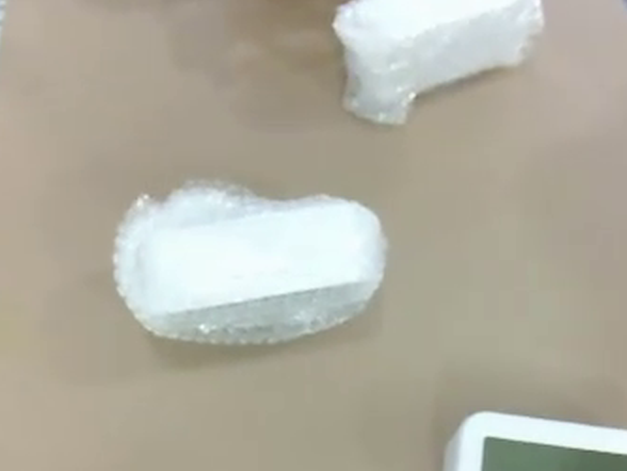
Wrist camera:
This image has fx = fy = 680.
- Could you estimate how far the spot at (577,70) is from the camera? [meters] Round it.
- That's 0.57 meters.
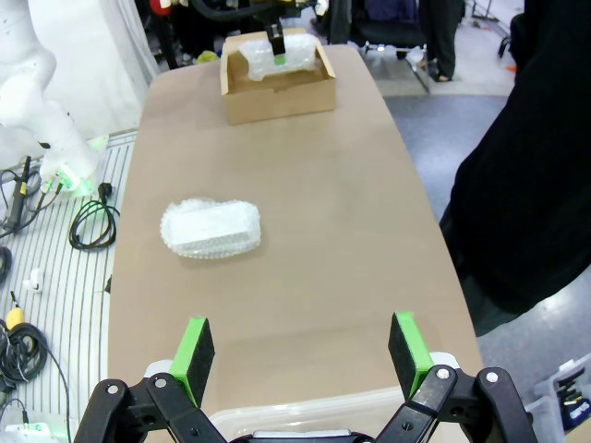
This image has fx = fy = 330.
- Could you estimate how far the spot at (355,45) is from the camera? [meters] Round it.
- That's 2.39 meters.
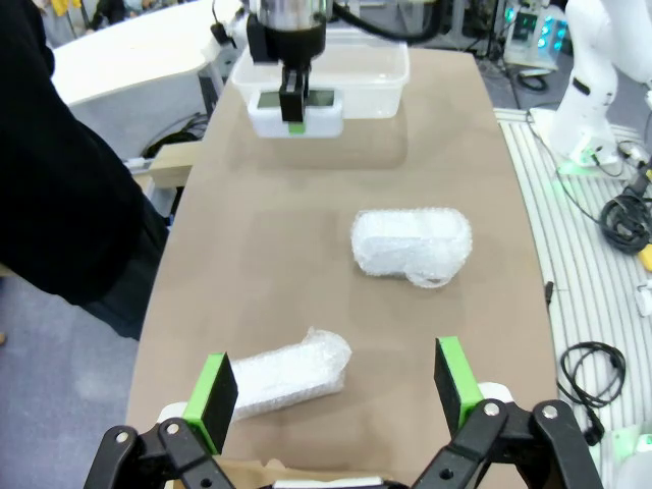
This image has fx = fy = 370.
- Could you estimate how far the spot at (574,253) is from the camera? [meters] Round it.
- That's 0.66 meters.
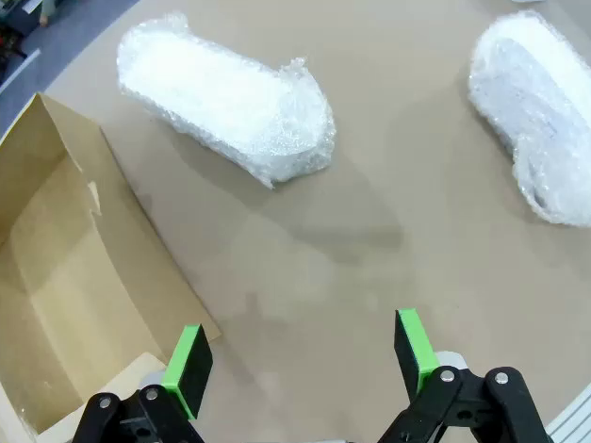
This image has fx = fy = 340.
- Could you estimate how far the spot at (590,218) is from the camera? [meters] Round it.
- That's 0.16 meters.
